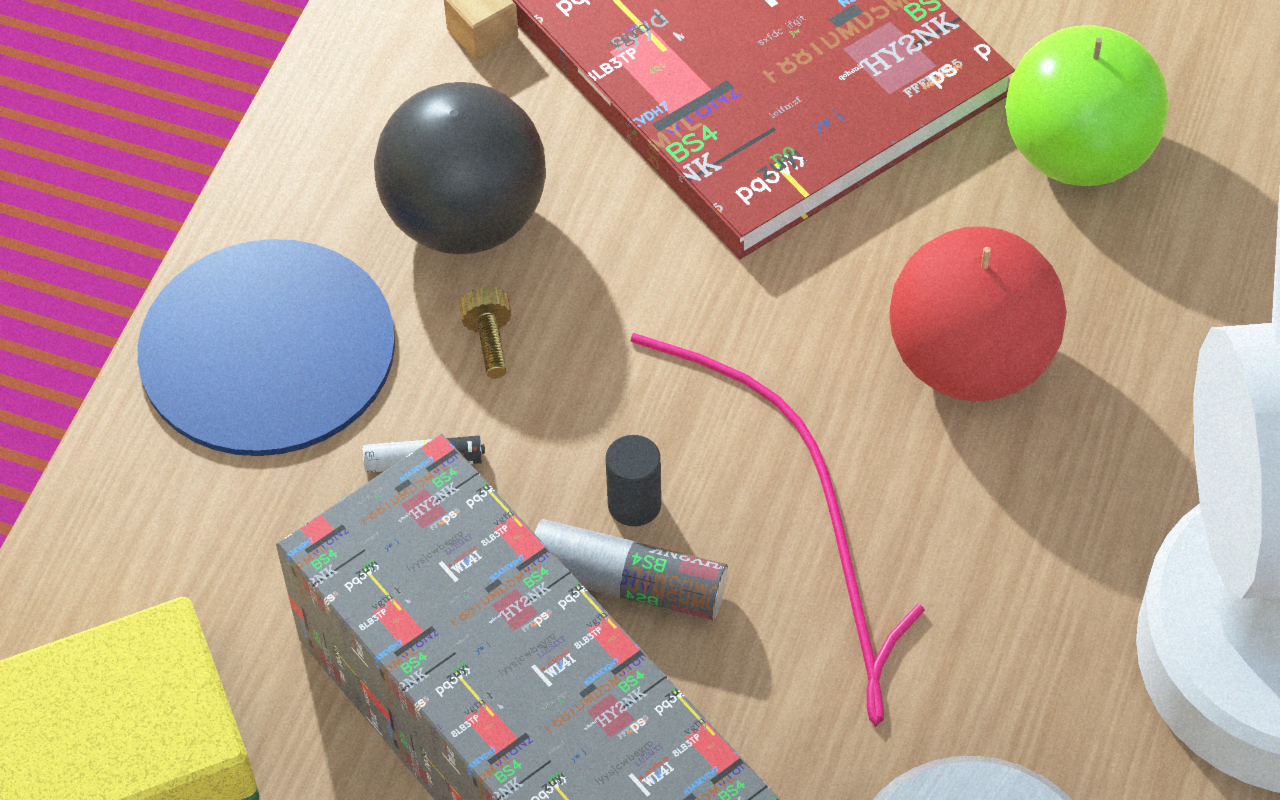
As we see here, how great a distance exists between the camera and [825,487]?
103.8 centimetres

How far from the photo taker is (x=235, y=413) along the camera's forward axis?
1060 mm

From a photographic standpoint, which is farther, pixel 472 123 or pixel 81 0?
pixel 81 0

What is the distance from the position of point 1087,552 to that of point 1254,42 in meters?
0.260

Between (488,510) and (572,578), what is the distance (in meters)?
0.040

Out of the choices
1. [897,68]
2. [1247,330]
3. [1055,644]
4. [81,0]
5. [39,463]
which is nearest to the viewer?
[1247,330]

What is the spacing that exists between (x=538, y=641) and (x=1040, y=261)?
9.72 inches

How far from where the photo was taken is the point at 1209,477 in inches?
35.75

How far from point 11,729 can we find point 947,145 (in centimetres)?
43.9

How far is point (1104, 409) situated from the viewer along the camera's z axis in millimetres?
1060

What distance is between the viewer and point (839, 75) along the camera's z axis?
1.132 metres

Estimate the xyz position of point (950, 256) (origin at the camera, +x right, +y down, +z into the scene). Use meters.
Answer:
(0.114, -0.053, 1.028)

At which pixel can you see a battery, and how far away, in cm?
[637,570], 100.1 cm

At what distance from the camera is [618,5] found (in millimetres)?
1155

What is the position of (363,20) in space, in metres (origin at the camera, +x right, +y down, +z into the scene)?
(-0.116, -0.159, 1.173)

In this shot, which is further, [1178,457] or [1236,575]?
[1178,457]

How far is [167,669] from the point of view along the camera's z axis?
96.4 cm

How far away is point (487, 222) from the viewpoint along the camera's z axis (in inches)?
41.91
